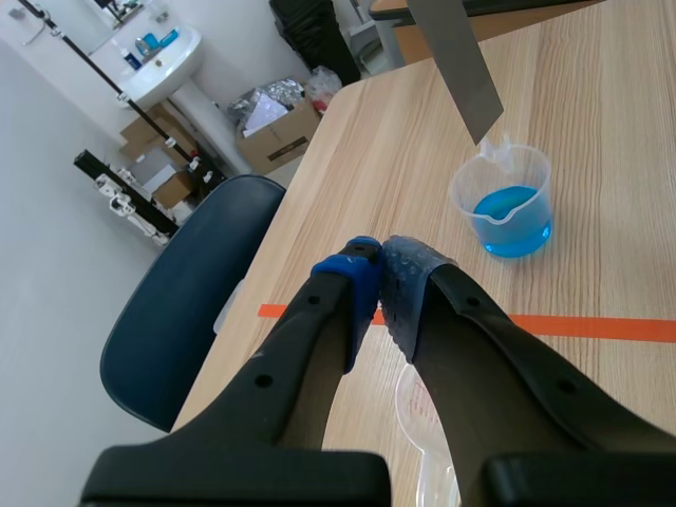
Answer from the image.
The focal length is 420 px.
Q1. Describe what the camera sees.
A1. A gripper with blue-tipped fingers is over a wood-grain table with an orange stripe, a clear cup of blue liquid and a clear plastic item, with a dark chair, a sink and cardboard boxes in the background.

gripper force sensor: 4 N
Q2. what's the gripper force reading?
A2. The gripper force sensor reads 4 N.

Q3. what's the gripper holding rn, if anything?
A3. Nothing that I can see.

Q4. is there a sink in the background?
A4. Yes, there is.

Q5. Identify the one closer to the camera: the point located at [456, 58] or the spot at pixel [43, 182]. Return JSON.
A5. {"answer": "point located at [456, 58]"}

